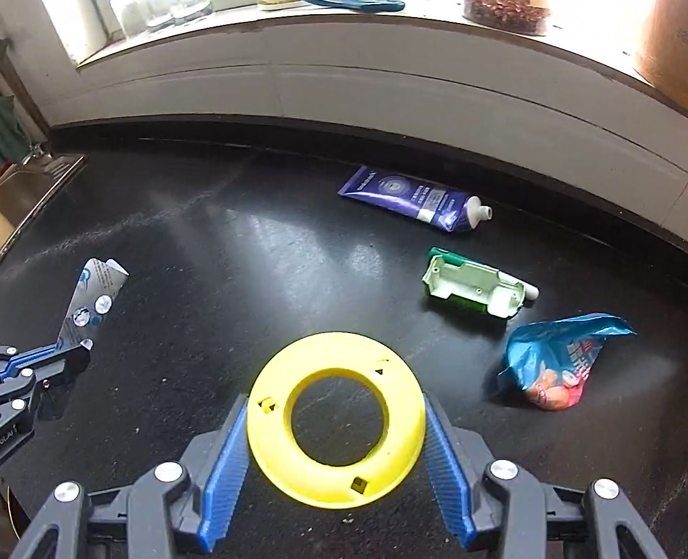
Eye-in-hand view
Distance (the yellow spool located at x=335, y=419, the purple tube located at x=412, y=201): 210 mm
the purple tube located at x=412, y=201 depth (from camera): 336 mm
the point at x=309, y=159 distance from viewpoint: 411 mm
distance from camera to the yellow spool located at x=335, y=419: 237 mm
camera-to-point at x=399, y=216 distance: 341 mm
straight-line distance the point at x=399, y=216 to the point at x=165, y=447: 289 mm
depth of the point at x=467, y=34: 238 mm
the point at x=526, y=367 depth estimate: 218 mm
